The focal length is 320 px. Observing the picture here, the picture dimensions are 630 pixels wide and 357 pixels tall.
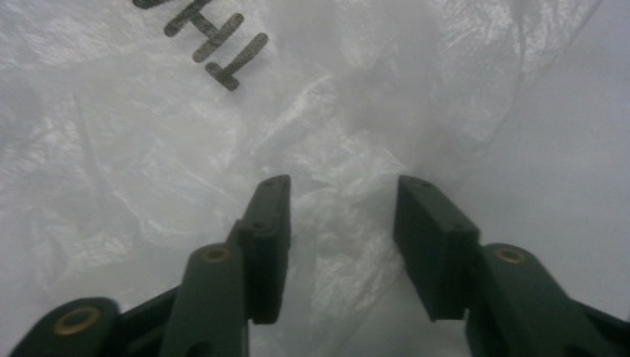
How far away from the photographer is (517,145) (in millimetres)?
120

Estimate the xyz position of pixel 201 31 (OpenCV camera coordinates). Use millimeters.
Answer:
(-53, -68, 150)

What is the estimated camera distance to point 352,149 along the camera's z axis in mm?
132

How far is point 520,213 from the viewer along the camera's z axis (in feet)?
0.372

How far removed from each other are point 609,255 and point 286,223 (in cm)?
10.8

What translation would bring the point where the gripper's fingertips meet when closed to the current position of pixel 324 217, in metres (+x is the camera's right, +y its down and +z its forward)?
(-0.005, 0.008, 0.005)

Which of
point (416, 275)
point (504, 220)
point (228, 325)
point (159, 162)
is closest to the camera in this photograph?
point (228, 325)

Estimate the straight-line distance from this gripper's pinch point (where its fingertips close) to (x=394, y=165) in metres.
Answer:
0.030

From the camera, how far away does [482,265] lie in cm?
6.8

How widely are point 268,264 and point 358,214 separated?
51 millimetres

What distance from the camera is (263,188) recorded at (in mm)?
103

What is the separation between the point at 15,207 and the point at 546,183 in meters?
0.206

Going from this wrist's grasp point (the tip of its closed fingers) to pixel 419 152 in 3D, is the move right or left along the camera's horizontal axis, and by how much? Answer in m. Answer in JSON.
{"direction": "right", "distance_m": 0.033}

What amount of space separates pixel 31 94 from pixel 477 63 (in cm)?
19.3

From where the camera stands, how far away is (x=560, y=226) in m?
0.111

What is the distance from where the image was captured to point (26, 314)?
0.355 feet

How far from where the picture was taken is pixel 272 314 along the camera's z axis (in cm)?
7.7

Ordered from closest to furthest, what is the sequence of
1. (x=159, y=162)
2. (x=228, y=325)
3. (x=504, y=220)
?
(x=228, y=325), (x=504, y=220), (x=159, y=162)

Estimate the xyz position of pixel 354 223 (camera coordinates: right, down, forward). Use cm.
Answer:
(1.4, 1.6, 11.7)

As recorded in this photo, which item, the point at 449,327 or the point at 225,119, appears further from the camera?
the point at 225,119

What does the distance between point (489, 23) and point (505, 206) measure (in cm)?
7.1

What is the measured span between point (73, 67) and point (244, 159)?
0.098 m

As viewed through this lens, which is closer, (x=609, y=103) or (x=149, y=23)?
(x=609, y=103)

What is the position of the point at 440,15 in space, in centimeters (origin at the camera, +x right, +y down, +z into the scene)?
(4.8, -6.3, 12.3)

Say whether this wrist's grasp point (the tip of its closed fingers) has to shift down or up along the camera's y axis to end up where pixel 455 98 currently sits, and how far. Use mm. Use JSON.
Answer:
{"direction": "up", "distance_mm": 38}

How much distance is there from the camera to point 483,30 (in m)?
0.125

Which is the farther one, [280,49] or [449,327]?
[280,49]
